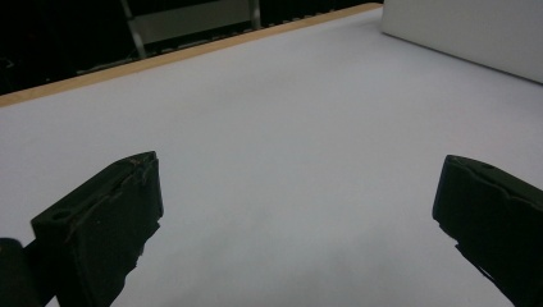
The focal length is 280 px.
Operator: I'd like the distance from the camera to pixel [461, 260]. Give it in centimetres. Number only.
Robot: 16.7
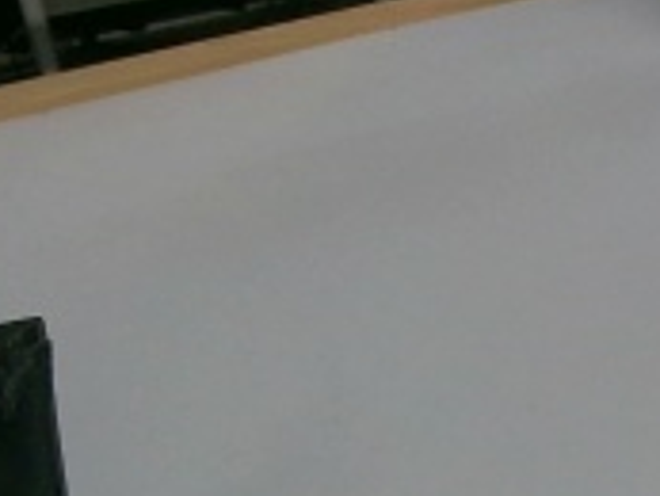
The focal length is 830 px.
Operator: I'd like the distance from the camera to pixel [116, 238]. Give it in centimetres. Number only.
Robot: 32.4
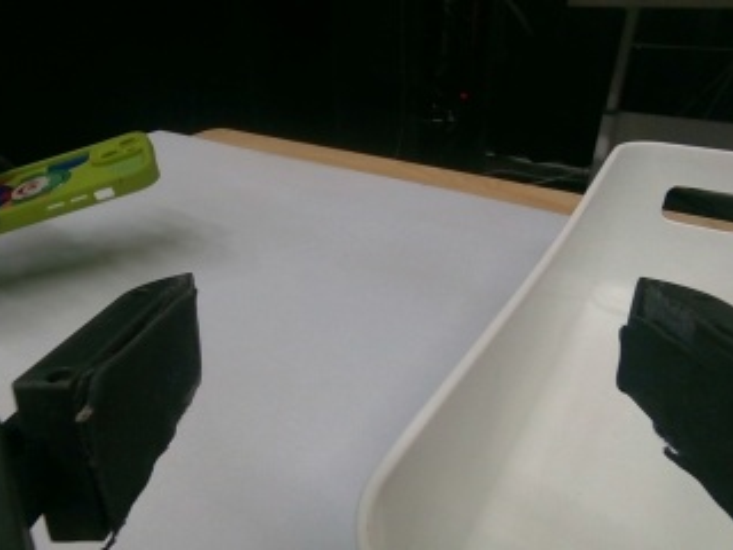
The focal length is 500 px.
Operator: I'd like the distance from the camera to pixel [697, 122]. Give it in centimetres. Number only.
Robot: 143.1
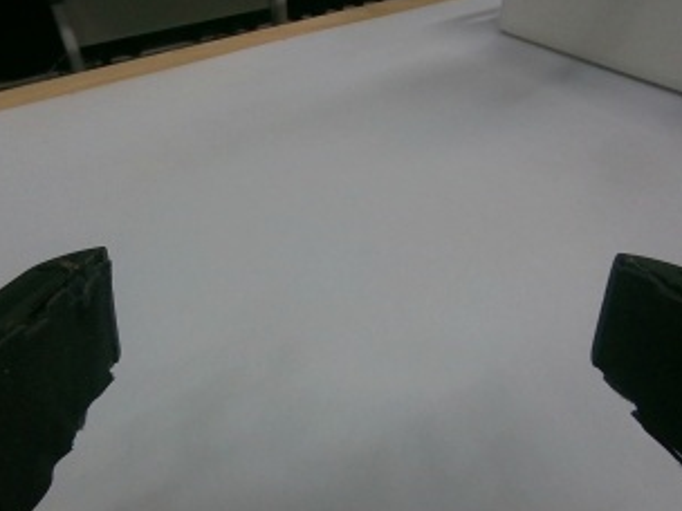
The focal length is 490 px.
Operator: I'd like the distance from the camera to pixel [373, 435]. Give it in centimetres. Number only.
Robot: 17.2
